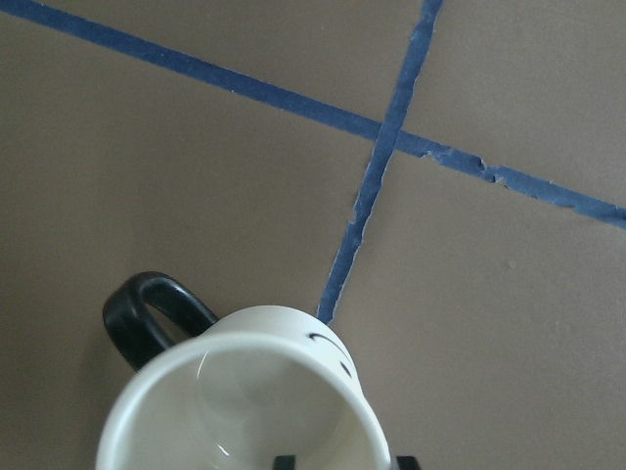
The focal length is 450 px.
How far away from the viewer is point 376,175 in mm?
227

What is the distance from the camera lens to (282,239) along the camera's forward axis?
22.9 cm

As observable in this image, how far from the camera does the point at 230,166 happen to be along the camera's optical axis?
228 millimetres

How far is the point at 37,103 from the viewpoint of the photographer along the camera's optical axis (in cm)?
22.7

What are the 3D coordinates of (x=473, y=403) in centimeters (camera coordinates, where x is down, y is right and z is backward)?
(8.5, 8.2, -23.2)

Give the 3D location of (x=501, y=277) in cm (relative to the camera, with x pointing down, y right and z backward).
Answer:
(2.0, 9.5, -22.9)

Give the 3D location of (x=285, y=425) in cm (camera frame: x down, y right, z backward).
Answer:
(9.1, -1.4, -22.0)

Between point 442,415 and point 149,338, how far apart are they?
0.492ft

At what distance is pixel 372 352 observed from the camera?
0.232 meters

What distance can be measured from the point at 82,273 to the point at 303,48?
159 mm

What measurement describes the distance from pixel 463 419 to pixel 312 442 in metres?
0.079

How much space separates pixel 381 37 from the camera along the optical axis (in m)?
0.224

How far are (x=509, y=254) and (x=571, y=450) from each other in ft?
0.354

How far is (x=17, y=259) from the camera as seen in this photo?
9.09 inches

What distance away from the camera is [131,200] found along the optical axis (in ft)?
0.751

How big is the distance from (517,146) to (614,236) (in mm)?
67

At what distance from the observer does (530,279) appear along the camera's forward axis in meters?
0.229

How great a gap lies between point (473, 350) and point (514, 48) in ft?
0.498
